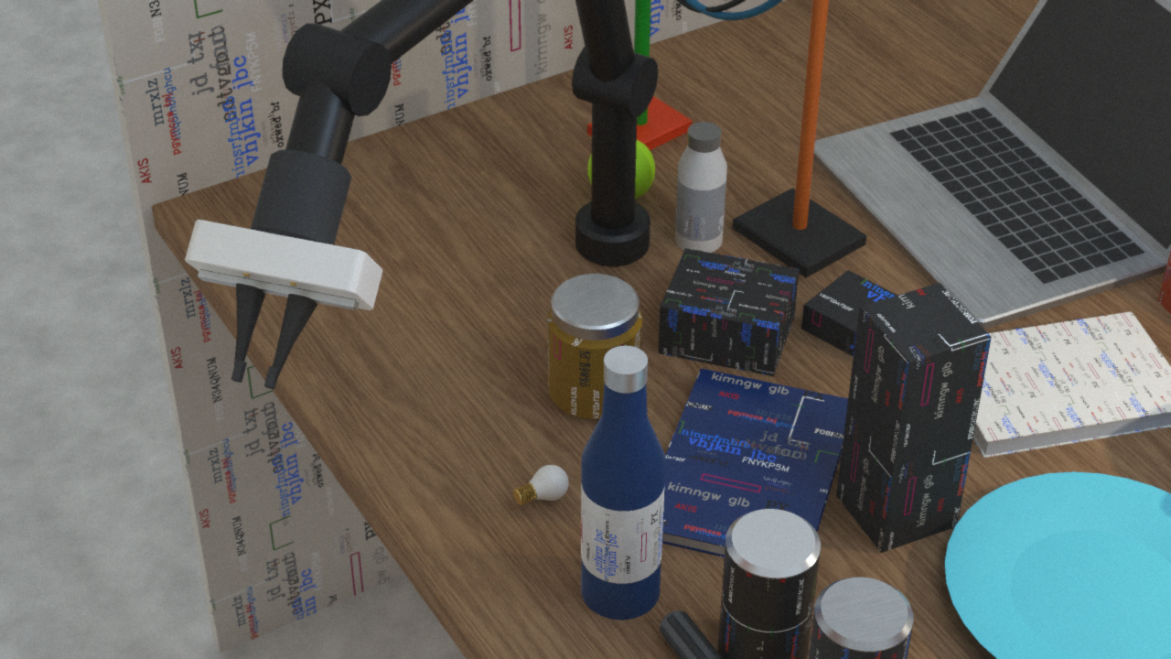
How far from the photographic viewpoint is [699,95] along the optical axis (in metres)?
1.991

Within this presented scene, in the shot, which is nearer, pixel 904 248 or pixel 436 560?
pixel 436 560

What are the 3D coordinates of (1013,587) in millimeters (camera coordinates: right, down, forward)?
(325, 195, 1465)

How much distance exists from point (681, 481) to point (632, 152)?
330 millimetres

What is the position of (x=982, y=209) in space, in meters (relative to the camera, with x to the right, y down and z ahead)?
(0.374, -0.113, 1.820)

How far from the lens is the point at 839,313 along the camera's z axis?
1.675 metres

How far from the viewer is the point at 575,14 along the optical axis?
1.988m

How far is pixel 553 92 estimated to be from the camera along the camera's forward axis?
1994mm

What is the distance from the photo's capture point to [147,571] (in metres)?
2.347

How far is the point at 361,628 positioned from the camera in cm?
227.9

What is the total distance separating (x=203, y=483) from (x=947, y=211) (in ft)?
2.771

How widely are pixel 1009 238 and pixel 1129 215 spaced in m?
0.118

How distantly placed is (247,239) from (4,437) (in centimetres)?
134.2

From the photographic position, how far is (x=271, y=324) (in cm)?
170.6

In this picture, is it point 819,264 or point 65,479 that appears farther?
point 65,479

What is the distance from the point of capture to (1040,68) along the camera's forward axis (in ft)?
6.273

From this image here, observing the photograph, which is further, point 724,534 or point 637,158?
point 637,158
